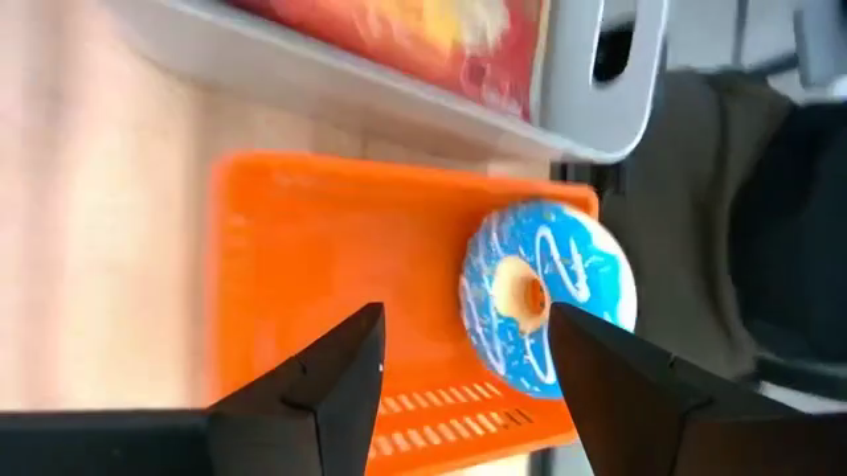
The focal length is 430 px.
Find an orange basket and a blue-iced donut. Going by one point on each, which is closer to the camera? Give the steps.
Orange basket: pixel (342, 232), depth ≈ 19.3 cm
Blue-iced donut: pixel (539, 242), depth ≈ 16.6 cm
Compare the depths: 16.6 < 19.3
Closer to the camera: blue-iced donut
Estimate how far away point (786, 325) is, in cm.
51.0
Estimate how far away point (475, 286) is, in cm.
19.1
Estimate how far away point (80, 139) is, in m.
0.15
